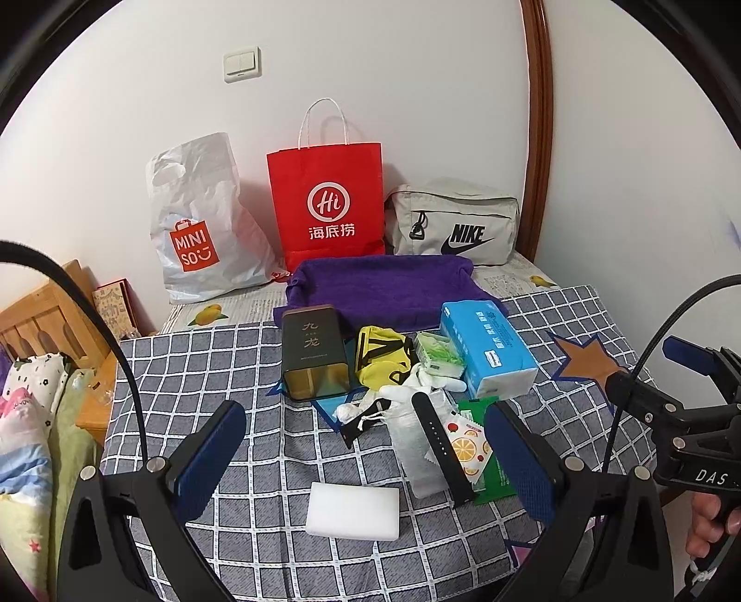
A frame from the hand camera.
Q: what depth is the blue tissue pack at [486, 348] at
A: 33.7 cm
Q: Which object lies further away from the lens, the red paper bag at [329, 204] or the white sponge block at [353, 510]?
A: the red paper bag
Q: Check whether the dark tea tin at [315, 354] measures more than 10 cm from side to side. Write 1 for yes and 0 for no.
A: 0
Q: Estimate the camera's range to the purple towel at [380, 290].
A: 55.0 cm
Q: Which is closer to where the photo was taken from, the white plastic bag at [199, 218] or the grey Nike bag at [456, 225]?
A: the white plastic bag
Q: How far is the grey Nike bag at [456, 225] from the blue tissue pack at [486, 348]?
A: 35.8 cm
